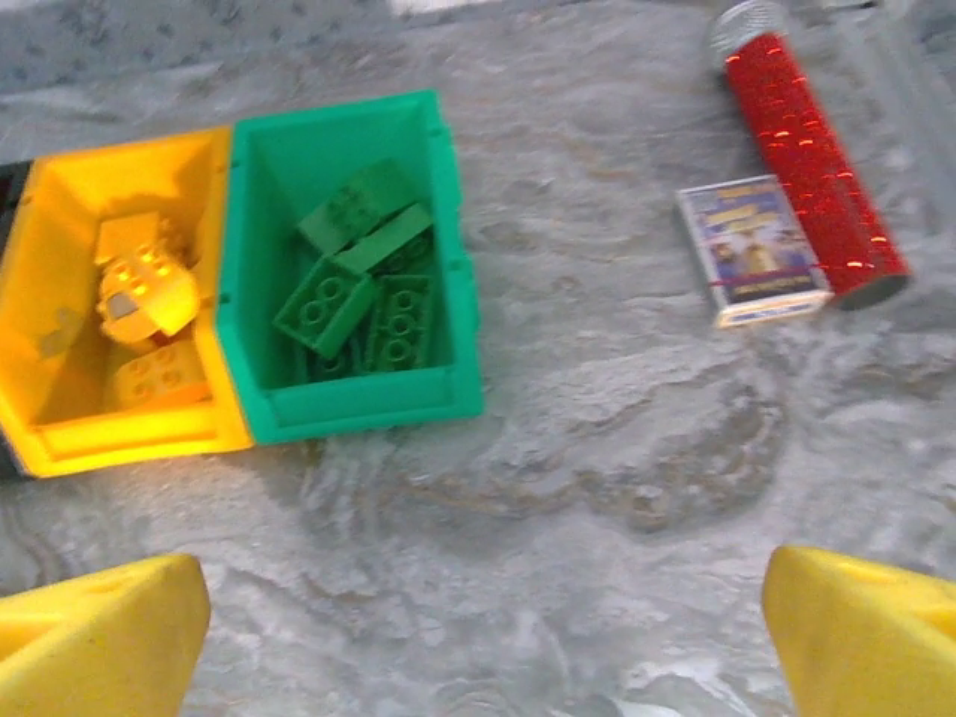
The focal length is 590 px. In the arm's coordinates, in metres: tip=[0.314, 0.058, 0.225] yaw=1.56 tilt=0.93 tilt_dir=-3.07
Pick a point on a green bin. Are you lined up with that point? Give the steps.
Green bin: pixel (366, 404)
Going straight down, the gripper lands at: (537, 635)
Offset right in the image ≈ -0.077 m
Offset up in the image ≈ 0.105 m
Image right, in the arm's axes = (cos(yaw), sin(yaw)) = (cos(1.56), sin(1.56)) = (0.011, 1.000)
Image up, in the arm's axes = (-sin(yaw), cos(yaw)) = (-1.000, 0.011)
Move = offset right · image right + offset up · image up = -0.077 · (0.011, 1.000) + 0.105 · (-1.000, 0.011) = (-0.106, -0.076) m
Goal = tip + move = (0.314, 0.058) + (-0.106, -0.076) = (0.208, -0.018) m
Length of the move = √((-0.106)² + (-0.076)²) = 0.130 m
Lined up (within 0.02 m)? 0.130 ≥ 0.02, so no
